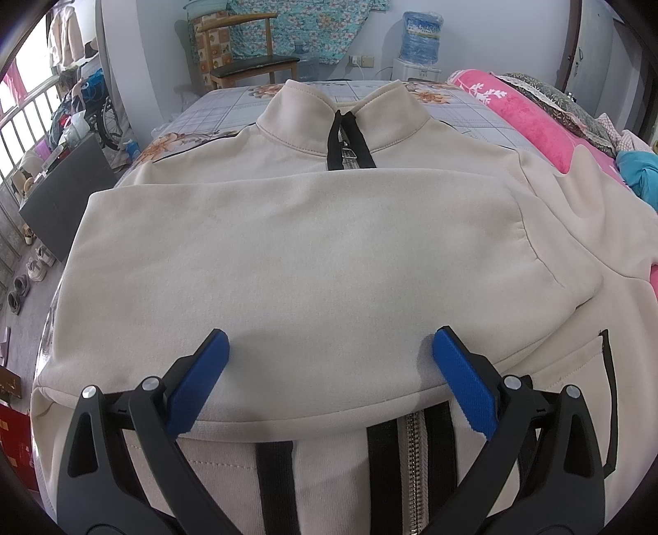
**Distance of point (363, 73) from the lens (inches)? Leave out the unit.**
55.4

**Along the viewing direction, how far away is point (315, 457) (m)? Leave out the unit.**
0.080

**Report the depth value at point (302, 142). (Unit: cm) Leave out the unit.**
20.2

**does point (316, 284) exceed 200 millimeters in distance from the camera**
no

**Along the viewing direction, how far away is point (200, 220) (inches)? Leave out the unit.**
6.1

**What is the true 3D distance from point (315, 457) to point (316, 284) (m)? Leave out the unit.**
0.081

